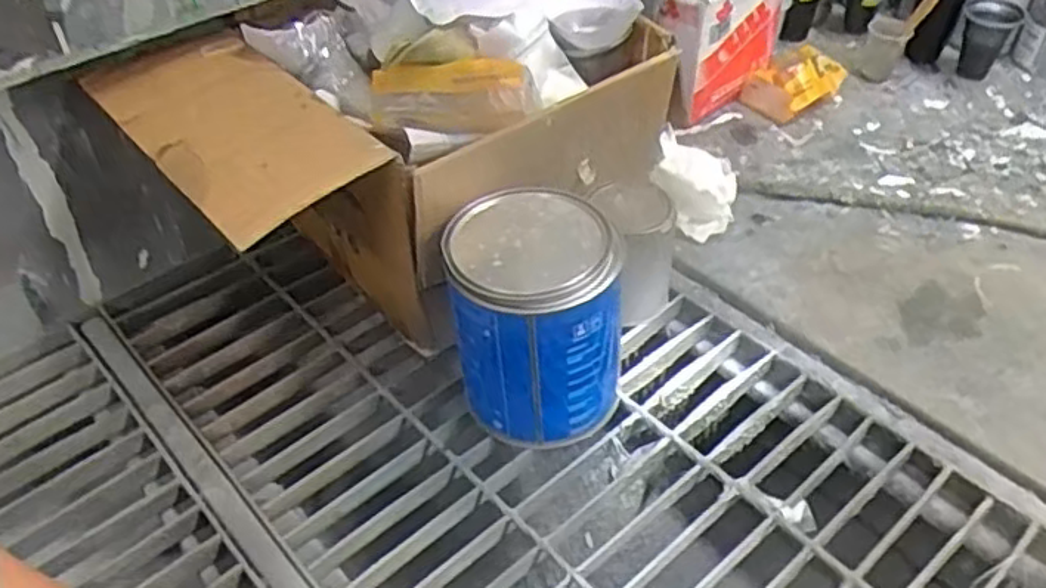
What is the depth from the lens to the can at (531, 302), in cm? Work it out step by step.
Edges: (531, 187), (531, 447)
True size across the line of sight ≈ 25.4 cm
Size in pixels = 447 − 187 = 260 px
Focal length ≈ 840 px
Distance from the camera = focal length × true size ÷ size in pixels = 840 × 25.4 ÷ 260 = 82.1 cm
